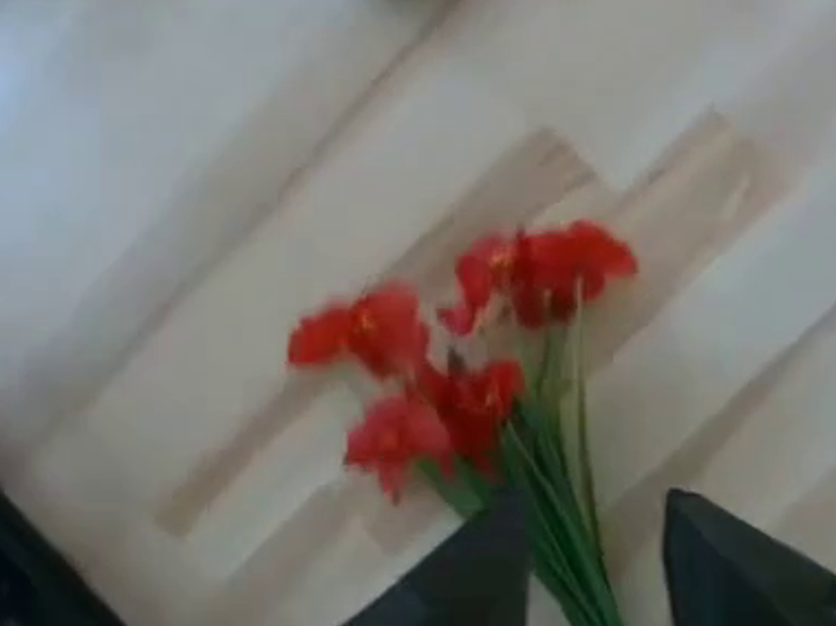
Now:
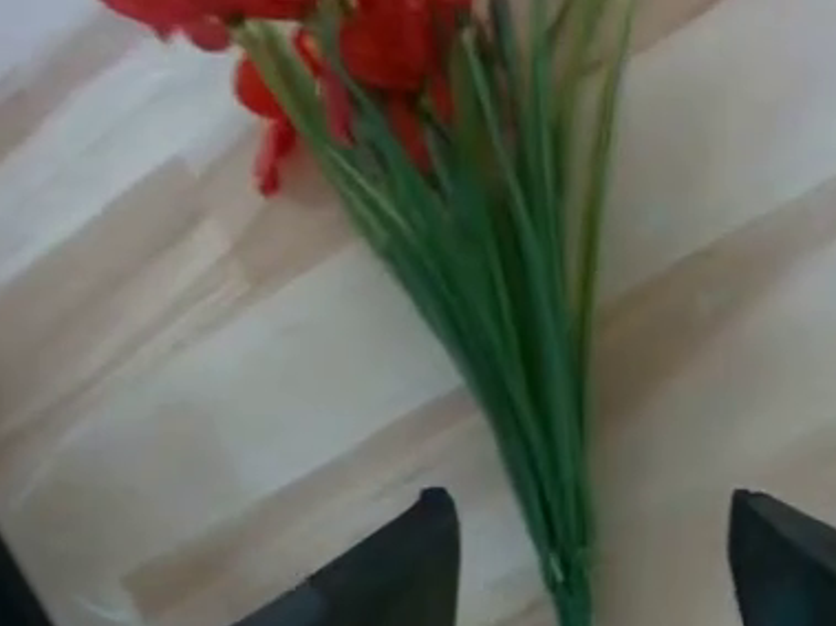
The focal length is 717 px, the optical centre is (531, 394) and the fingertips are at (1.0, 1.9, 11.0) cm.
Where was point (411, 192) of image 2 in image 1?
[485, 490]
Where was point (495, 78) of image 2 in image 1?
[521, 432]
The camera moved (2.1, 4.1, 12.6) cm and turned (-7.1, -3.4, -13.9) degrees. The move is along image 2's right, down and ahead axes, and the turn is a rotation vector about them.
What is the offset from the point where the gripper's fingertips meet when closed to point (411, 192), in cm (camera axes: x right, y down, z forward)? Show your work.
In image 1: (485, 490)
Lens distortion: small
Corrected for the turn = (485, 490) rotated by (7.1, 3.4, 13.9) degrees = (517, 393)
Shift in y = 393 - 192 = 201 px
Pixels from centre = 393 - 394 = -1 px
Depth = (focal length * move down - pixels from centre * move ahead) / shift = (717 * 4.1 - (-1) * 12.6) / 201 = (2939.7 - (-12.6)) / 201 = 2952.3 / 201 = 14.7 cm
Right of the camera = (x - centre x) * depth / focal length = (411 - 531) * 14.7 / 717 = -2.5 cm
Down from the camera = (y - centre y) * depth / focal length = (192 - 394) * 14.7 / 717 = -4.1 cm
From the fingertips = (right, down, depth) - fingertips = (-2.5, -4.1, 14.7) - (1.0, 1.9, 11.0) = (-3.5, -6.0, 3.7) cm
Would closing now pinch that exact spot? no
